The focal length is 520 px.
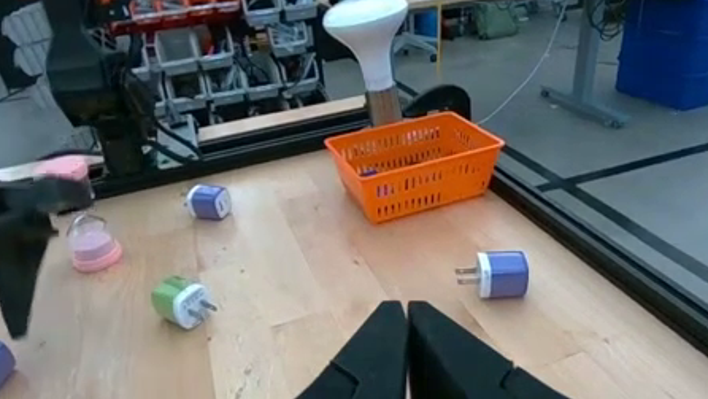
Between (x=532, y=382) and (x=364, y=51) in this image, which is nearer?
(x=532, y=382)

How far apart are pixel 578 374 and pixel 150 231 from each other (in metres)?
0.421

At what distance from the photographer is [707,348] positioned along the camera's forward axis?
318mm

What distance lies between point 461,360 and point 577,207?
2.152 metres

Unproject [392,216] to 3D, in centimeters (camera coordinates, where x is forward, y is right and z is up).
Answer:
(50.1, 3.8, -1.8)

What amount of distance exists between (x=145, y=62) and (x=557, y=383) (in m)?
2.081

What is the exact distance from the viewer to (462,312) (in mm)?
378

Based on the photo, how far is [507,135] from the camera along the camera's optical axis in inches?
107.82

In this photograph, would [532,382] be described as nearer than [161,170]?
Yes

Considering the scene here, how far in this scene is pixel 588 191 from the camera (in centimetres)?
214.2

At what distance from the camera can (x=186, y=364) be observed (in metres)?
0.356

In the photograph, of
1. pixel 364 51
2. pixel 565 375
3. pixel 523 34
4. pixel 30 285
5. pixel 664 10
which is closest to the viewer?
pixel 565 375

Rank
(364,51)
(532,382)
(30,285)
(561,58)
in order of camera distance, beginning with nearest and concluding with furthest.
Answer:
(532,382) < (30,285) < (364,51) < (561,58)

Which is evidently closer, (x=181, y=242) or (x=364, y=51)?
(x=181, y=242)

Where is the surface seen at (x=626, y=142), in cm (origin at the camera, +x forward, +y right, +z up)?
(253.0, 132.2, 27.4)

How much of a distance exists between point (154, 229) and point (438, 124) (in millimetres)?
331

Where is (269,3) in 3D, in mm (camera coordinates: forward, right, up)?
(2132, -341, 779)

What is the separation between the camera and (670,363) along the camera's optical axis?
31.7 centimetres

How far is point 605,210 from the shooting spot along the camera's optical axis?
78.89 inches

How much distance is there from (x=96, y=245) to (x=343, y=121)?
36.2cm

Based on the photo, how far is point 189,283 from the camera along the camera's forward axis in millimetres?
390

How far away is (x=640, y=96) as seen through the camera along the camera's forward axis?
299.5 cm

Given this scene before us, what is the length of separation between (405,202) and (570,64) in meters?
3.565
